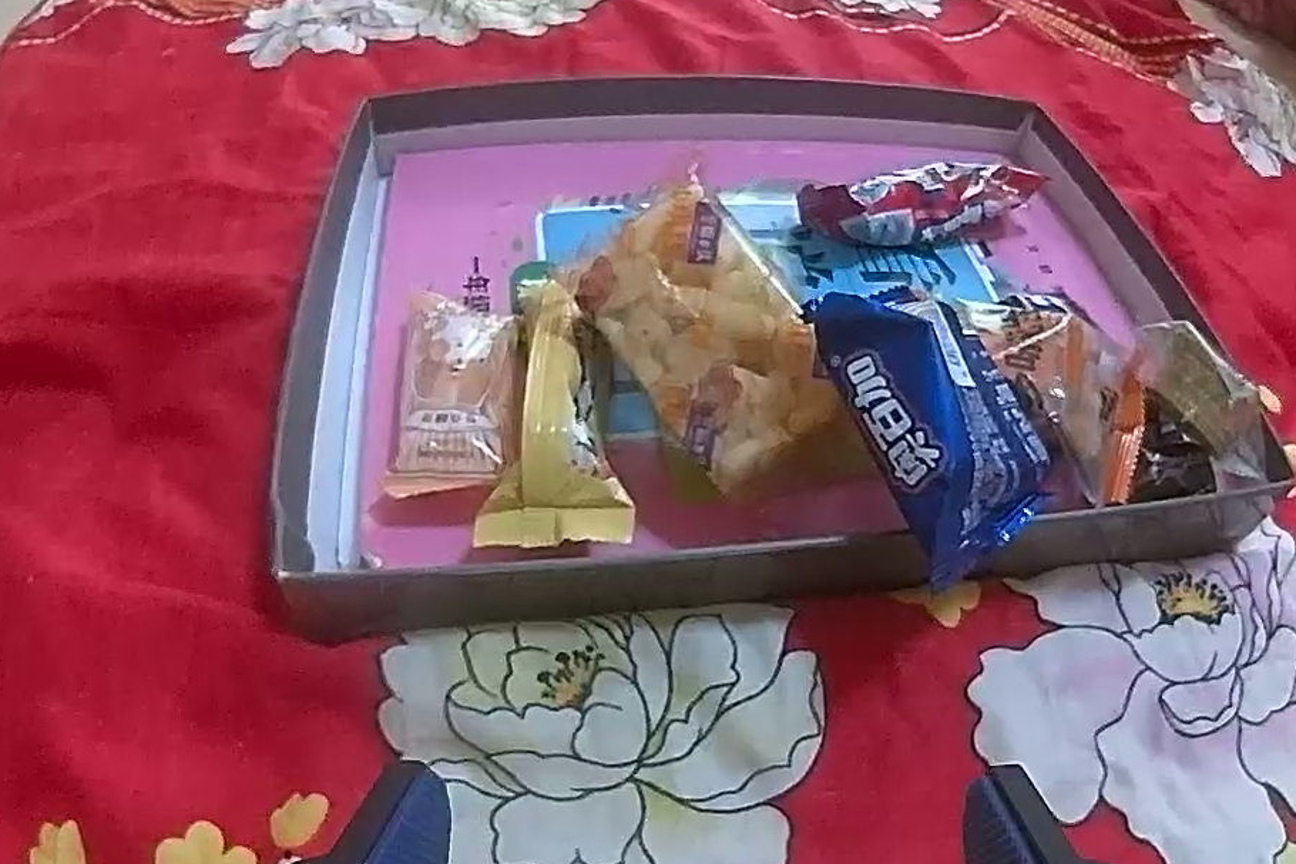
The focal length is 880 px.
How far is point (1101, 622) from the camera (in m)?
0.245
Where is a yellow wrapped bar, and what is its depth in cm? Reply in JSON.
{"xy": [550, 454], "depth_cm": 21.0}
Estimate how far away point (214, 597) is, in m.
0.204
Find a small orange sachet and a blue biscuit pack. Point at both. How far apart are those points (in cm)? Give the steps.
Small orange sachet: at (446, 404), depth ≈ 23.1 cm
Blue biscuit pack: at (940, 423), depth ≈ 19.0 cm
Gap across the image ≈ 12.4 cm
Depth gap = 23.1 − 19.0 = 4.1 cm
Straight-line distance = √(gap across the image² + depth gap²) = √(12.4² + 4.1²) = 13.1 cm
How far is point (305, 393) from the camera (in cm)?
22.6
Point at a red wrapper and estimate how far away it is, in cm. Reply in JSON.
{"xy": [909, 204], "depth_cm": 30.8}
